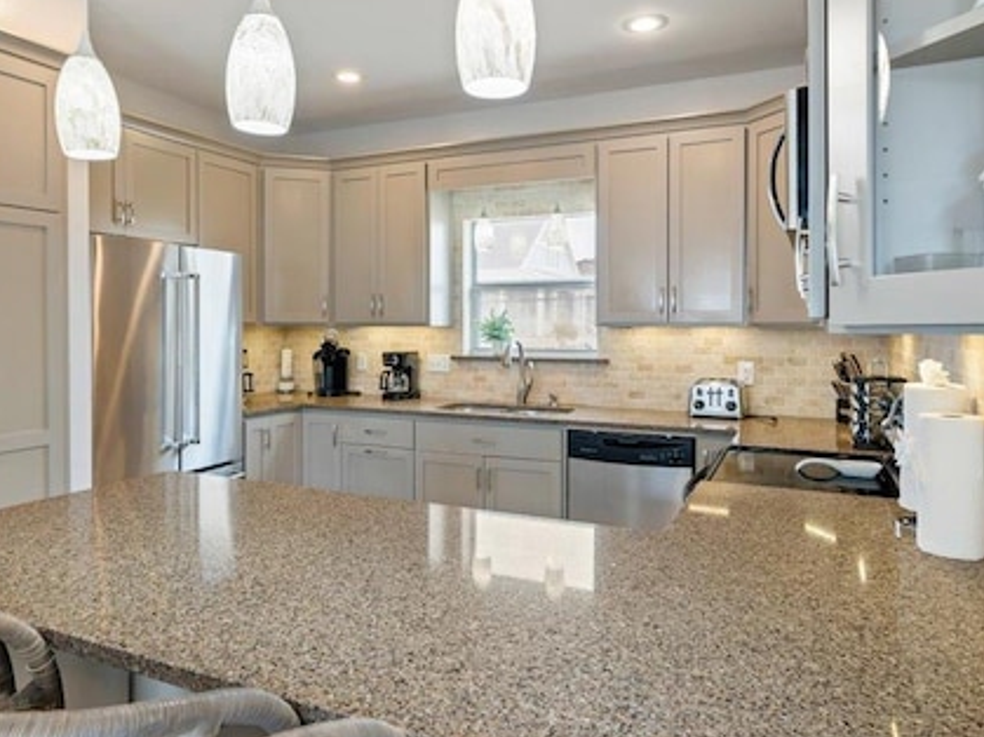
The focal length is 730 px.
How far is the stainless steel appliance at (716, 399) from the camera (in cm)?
362.5
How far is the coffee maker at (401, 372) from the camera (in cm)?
455.9
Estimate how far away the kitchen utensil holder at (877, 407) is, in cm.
269.5
